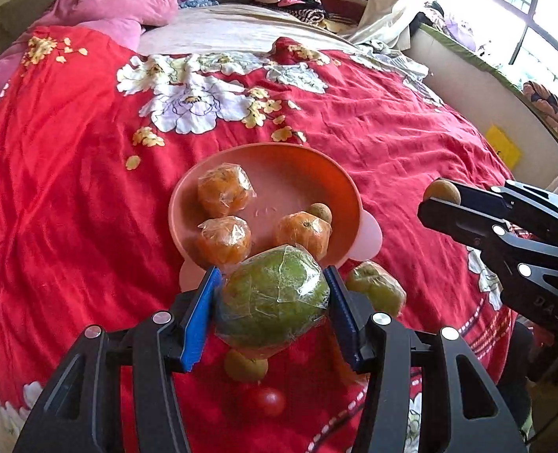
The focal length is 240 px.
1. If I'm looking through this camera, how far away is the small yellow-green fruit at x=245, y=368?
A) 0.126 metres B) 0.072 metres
A
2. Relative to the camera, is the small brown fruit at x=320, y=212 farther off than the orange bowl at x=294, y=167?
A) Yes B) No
B
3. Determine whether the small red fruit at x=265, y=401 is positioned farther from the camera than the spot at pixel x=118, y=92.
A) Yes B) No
B
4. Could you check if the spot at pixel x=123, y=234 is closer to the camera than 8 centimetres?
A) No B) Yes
A
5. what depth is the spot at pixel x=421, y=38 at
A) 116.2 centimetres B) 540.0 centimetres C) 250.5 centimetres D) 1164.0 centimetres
A
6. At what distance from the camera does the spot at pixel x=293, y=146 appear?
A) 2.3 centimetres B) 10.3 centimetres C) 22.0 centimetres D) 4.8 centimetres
C
